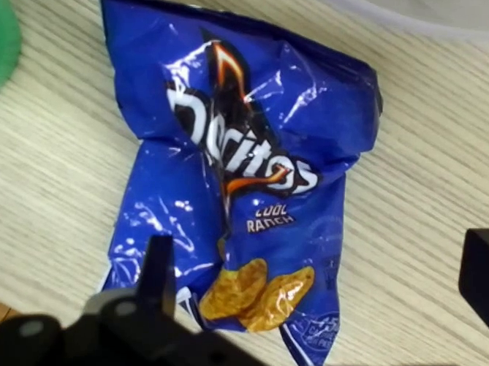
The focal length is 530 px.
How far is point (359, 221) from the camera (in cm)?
24.7
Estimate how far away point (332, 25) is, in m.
0.231
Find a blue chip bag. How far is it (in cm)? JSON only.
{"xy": [251, 106], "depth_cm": 18.5}
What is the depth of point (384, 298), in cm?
25.4
